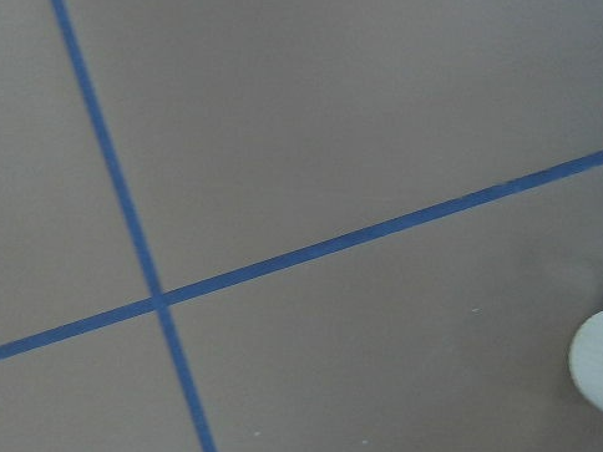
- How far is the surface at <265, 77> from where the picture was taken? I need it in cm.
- Around 43.7 cm
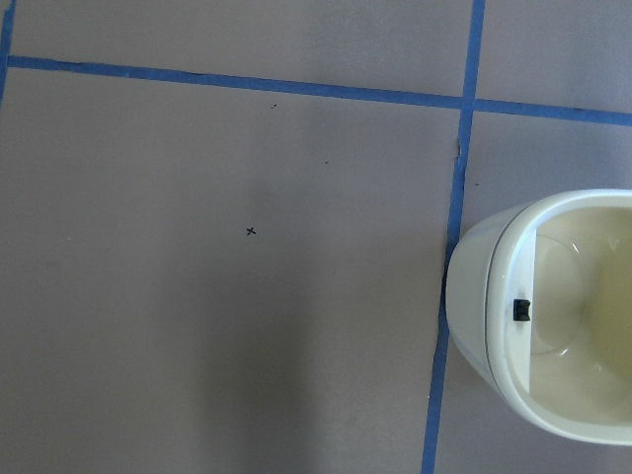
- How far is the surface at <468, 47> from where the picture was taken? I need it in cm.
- Around 37.8 cm
